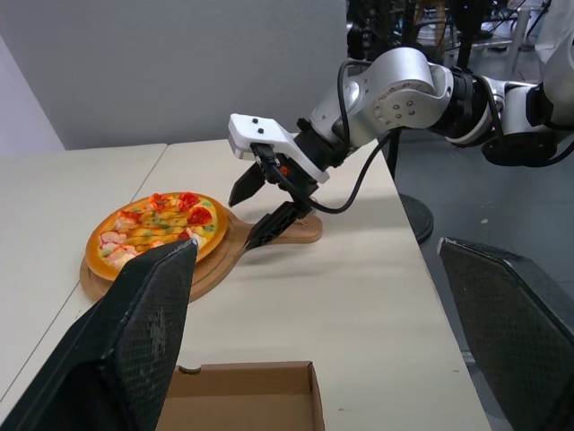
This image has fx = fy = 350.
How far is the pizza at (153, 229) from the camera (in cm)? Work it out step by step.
True size ≈ 16.2 cm
Edges: (88, 243), (225, 214)
Apparent size = sqrt((225 - 88)^2 + (243 - 214)^2) = 140 px
Depth = focal length * true size / apparent size = 350 * 16.2 / 140 = 40.5 cm
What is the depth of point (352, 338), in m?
0.315
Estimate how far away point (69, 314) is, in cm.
36.5
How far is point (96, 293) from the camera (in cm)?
37.8
